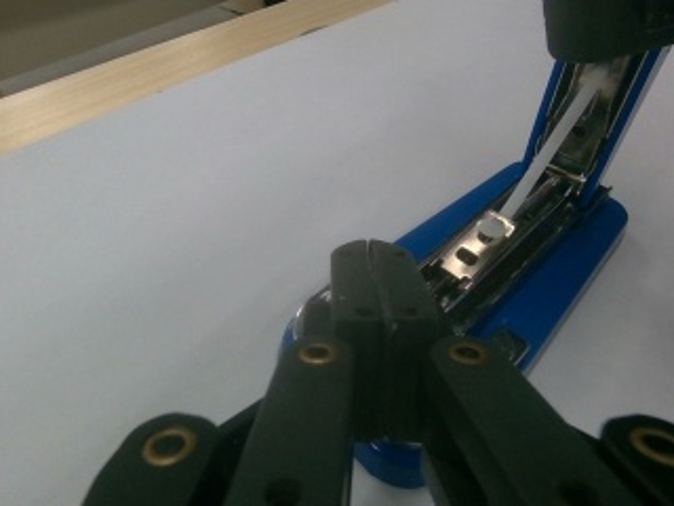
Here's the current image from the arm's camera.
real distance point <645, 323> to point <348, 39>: 23.1 centimeters
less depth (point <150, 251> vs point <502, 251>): point <502, 251>
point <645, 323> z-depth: 14.8 centimeters
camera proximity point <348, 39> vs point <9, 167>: point <9, 167>
